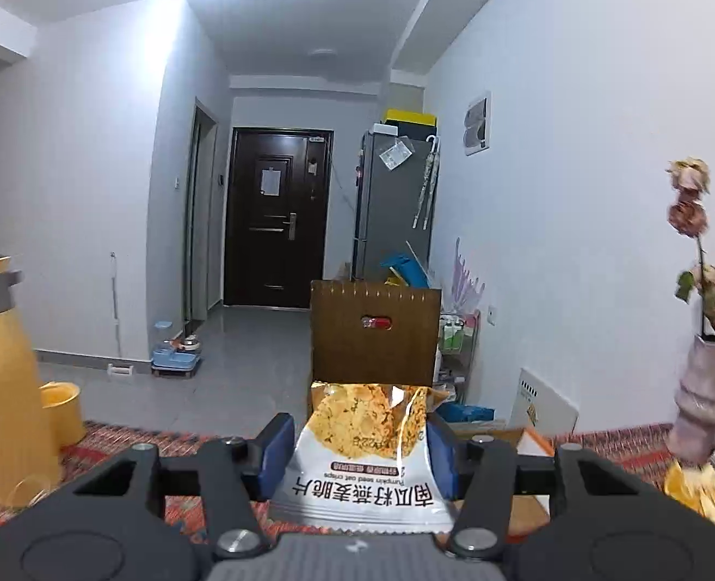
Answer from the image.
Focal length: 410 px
the spot at pixel (254, 468) z distance from camera (m): 0.09
pixel of the white crisp packet: (363, 466)
camera-to-spot at pixel (288, 265) distance (m): 4.83
